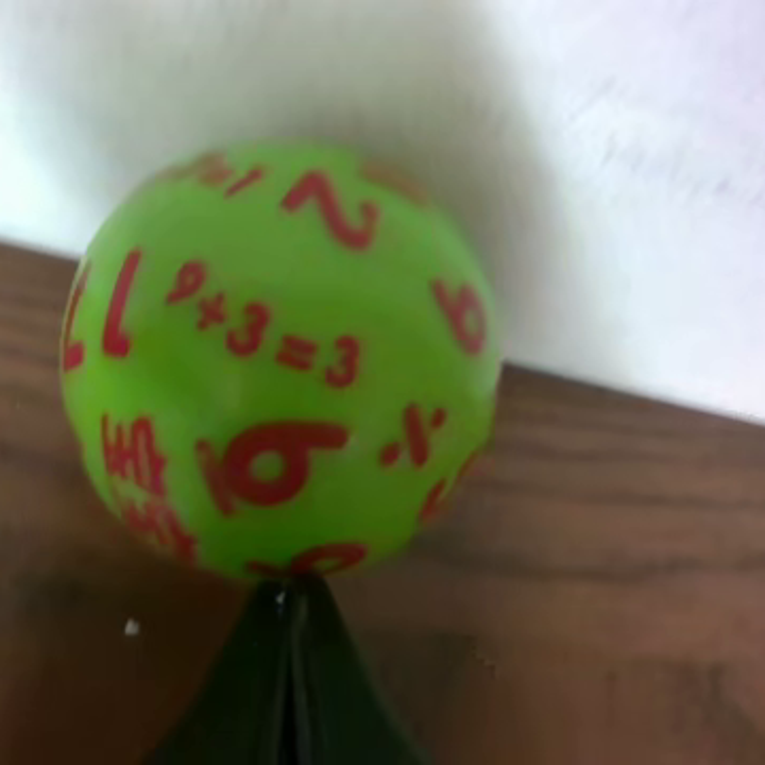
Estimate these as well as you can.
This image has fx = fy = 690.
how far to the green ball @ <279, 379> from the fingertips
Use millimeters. around 38 millimeters
